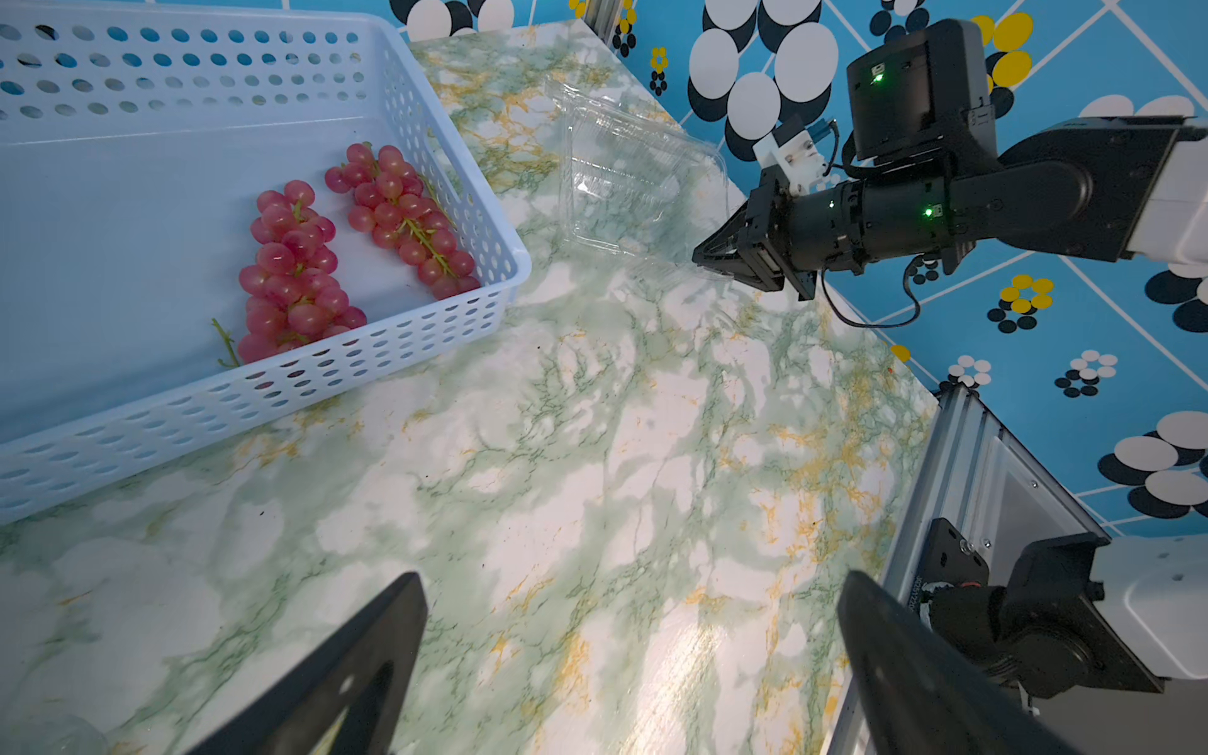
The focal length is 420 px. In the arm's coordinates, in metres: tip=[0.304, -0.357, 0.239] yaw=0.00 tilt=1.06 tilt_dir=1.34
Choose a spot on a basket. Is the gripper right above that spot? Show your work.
Basket: pixel (260, 399)
Where the gripper would land: (491, 618)
Offset right in the image ≈ -0.148 m
Offset up in the image ≈ 0.099 m
Image right, in the arm's axes = (cos(yaw), sin(yaw)) = (cos(0.00), sin(0.00)) = (1.000, 0.000)
Image up, in the arm's axes = (-sin(yaw), cos(yaw)) = (0.000, 1.000)
Move = offset right × image right + offset up × image up = -0.148 × (1.000, 0.000) + 0.099 × (0.000, 1.000) = (-0.148, 0.099) m
New position = tip + move = (0.304, -0.357) + (-0.148, 0.099) = (0.156, -0.258) m
Length of the move = √((-0.148)² + 0.099²) = 0.178 m
Lined up (within 0.02 m)? 0.178 ≥ 0.02, so no
